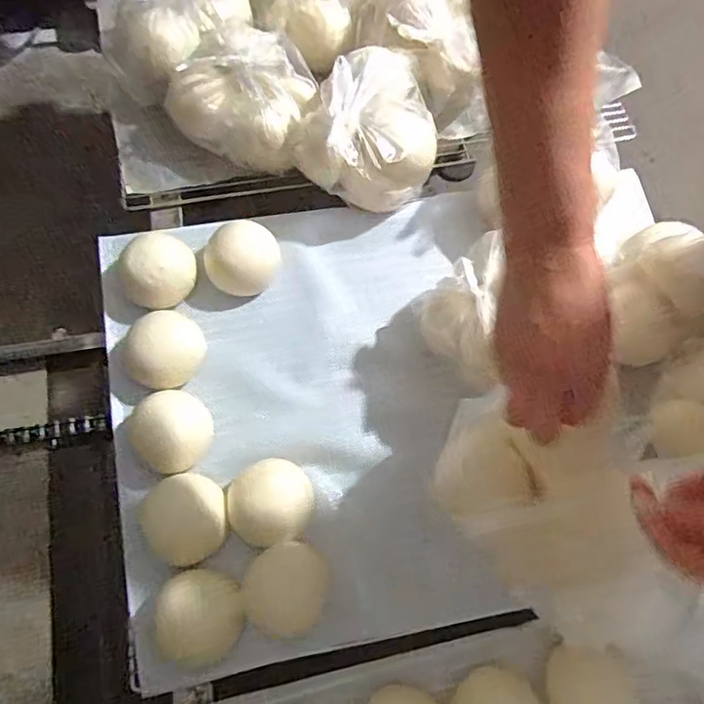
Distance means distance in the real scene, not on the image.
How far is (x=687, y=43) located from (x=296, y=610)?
5.693 feet

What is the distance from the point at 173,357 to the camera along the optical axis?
0.62 meters

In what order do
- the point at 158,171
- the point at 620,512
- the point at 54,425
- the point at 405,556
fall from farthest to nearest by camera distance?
the point at 158,171
the point at 54,425
the point at 405,556
the point at 620,512

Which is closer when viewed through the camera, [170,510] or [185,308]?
[170,510]

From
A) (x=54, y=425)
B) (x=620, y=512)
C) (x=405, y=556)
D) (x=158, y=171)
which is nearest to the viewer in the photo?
(x=620, y=512)

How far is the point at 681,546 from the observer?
0.29 m

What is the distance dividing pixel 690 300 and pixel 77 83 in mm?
1312

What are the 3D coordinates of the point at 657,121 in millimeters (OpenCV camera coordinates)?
(859, -650, 1534)

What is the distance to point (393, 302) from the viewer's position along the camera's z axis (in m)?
0.67

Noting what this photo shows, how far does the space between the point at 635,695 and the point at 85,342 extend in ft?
2.29

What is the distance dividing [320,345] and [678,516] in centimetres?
42.6

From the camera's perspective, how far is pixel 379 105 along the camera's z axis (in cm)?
61.1

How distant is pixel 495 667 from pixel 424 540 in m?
0.14

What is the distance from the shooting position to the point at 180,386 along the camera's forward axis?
2.007 ft

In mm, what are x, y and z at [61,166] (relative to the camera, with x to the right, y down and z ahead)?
(-631, -402, 1181)

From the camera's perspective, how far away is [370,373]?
639 mm

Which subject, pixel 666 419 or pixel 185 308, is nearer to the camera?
pixel 666 419

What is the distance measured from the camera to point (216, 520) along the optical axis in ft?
1.84

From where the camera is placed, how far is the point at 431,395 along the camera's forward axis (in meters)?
0.62

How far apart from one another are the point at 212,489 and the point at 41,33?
1.29 meters

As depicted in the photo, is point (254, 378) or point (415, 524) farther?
point (254, 378)

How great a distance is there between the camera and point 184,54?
2.180 ft

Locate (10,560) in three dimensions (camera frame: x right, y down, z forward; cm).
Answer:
(-37.4, 22.8, 59.7)
